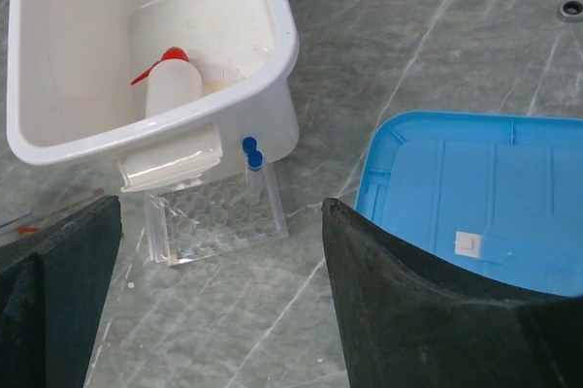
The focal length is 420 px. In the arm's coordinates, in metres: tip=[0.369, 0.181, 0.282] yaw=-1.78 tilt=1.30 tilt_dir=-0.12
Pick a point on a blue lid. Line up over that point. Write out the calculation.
Blue lid: at (506, 191)
Spot straight below the gripper: (323, 287)
Offset right in the image ≈ 0.163 m
Offset up in the image ≈ 0.070 m
Image right, in the arm's axes = (cos(yaw), sin(yaw)) = (cos(-1.78), sin(-1.78)) = (-0.208, -0.978)
Image up, in the arm's axes = (-sin(yaw), cos(yaw)) = (0.978, -0.208)
Move = offset right × image right + offset up × image up = 0.163 × (-0.208, -0.978) + 0.070 × (0.978, -0.208) = (0.035, -0.174) m
Goal = tip + move = (0.369, 0.181) + (0.035, -0.174) = (0.404, 0.007) m
Length of the move = √(0.035² + (-0.174)²) = 0.177 m
Already lined up (within 0.02 m)? 0.177 ≥ 0.02, so no
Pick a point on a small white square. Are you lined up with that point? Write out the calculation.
Small white square: at (469, 240)
Spot straight below the gripper: (323, 287)
Offset right in the image ≈ 0.125 m
Offset up in the image ≈ 0.032 m
Image right, in the arm's axes = (cos(yaw), sin(yaw)) = (cos(-1.78), sin(-1.78)) = (-0.208, -0.978)
Image up, in the arm's axes = (-sin(yaw), cos(yaw)) = (0.978, -0.208)
Move = offset right × image right + offset up × image up = 0.125 × (-0.208, -0.978) + 0.032 × (0.978, -0.208) = (0.005, -0.129) m
Goal = tip + move = (0.369, 0.181) + (0.005, -0.129) = (0.374, 0.052) m
Length of the move = √(0.005² + (-0.129)²) = 0.129 m
Lined up (within 0.02 m)? 0.129 ≥ 0.02, so no
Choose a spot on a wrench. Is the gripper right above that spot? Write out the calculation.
Wrench: at (574, 12)
Spot straight below the gripper: (323, 287)
Offset right in the image ≈ 0.264 m
Offset up in the image ≈ 0.245 m
Image right, in the arm's axes = (cos(yaw), sin(yaw)) = (cos(-1.78), sin(-1.78)) = (-0.208, -0.978)
Image up, in the arm's axes = (-sin(yaw), cos(yaw)) = (0.978, -0.208)
Move = offset right × image right + offset up × image up = 0.264 × (-0.208, -0.978) + 0.245 × (0.978, -0.208) = (0.185, -0.309) m
Goal = tip + move = (0.369, 0.181) + (0.185, -0.309) = (0.554, -0.128) m
Length of the move = √(0.185² + (-0.309)²) = 0.360 m
Lined up (within 0.02 m)? 0.360 ≥ 0.02, so no
